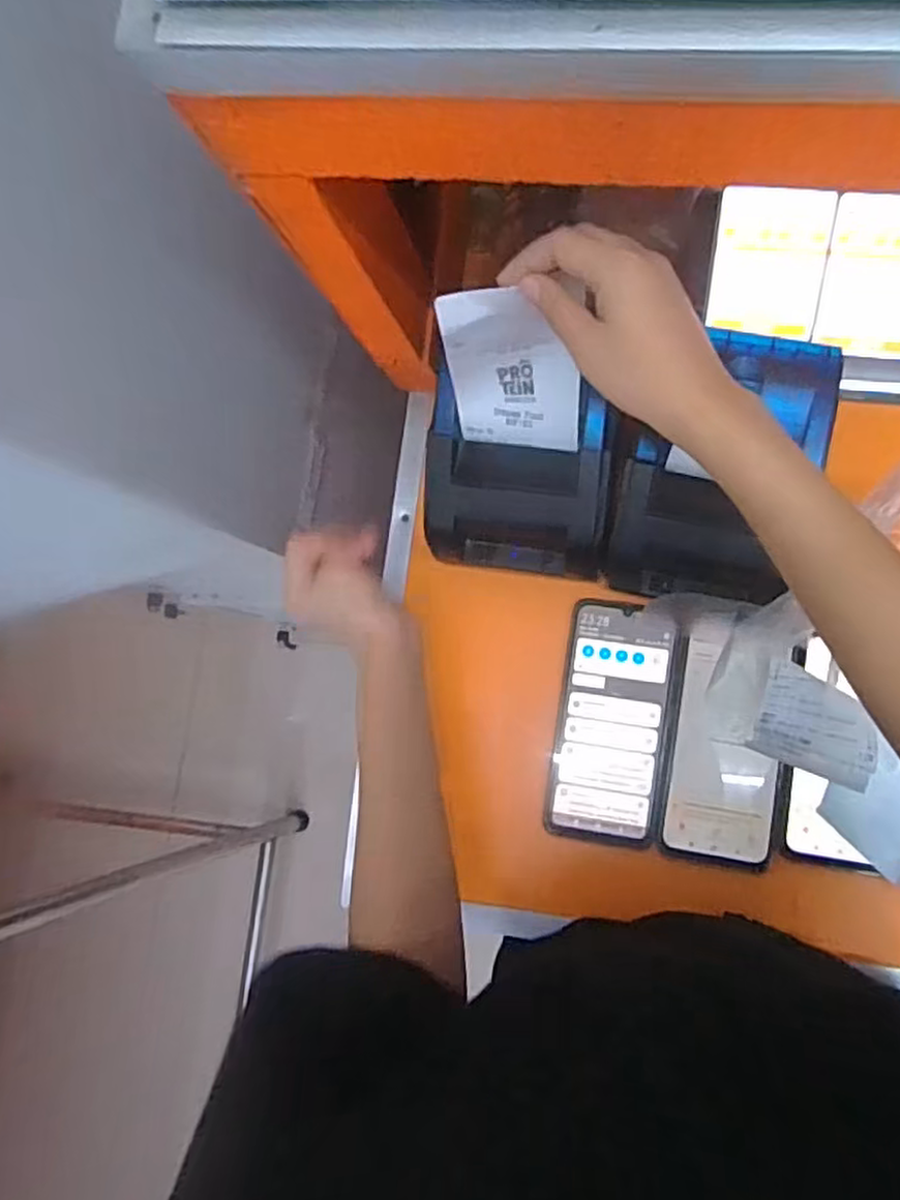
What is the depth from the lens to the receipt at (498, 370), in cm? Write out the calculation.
Edges: (507, 287), (507, 445)
Actual span across the view ~ 9.2 cm
Apparent span = 445 - 287 = 158 px
Focal length ~ 730 px
Distance from the camera = focal length * actual span / apparent span = 730 * 9.2 / 158 = 42.5 cm
